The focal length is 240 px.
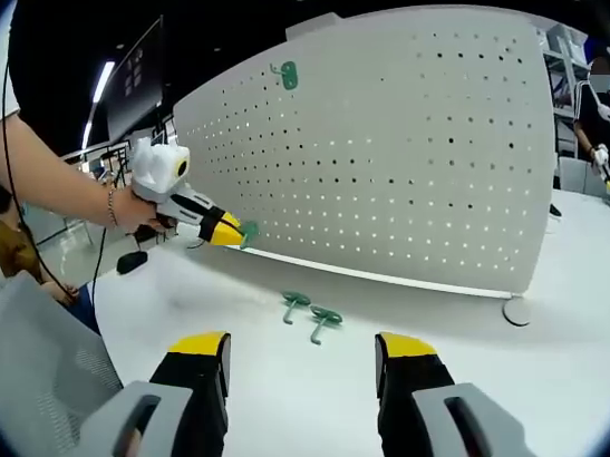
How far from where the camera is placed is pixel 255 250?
0.487m

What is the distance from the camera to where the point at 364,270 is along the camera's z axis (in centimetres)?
35.4

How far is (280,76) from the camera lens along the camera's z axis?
29.7 cm

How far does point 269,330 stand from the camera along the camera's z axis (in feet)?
0.915

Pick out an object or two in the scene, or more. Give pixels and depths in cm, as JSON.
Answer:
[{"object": "plate", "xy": [397, 152], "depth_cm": 26.0}, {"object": "spare hooks", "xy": [320, 315], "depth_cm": 28.5}, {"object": "held hook", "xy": [248, 232], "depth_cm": 32.4}]

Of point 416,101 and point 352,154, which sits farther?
point 352,154

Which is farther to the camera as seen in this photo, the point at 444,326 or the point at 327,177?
the point at 327,177

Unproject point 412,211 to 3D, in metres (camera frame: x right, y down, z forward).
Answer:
(0.136, -0.022, 0.279)

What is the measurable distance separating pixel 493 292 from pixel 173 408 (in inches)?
14.34

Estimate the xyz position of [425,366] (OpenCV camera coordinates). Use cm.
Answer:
(4.6, 5.3, 7.0)

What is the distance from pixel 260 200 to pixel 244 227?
4.16 inches

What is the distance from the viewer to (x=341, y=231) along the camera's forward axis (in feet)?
1.153

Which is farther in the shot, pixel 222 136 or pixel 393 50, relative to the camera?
pixel 222 136

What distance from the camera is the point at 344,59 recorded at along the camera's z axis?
241 mm

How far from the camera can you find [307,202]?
365 mm

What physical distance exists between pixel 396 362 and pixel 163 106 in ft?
2.668

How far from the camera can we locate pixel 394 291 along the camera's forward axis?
31.4 cm

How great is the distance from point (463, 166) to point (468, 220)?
6.6 cm
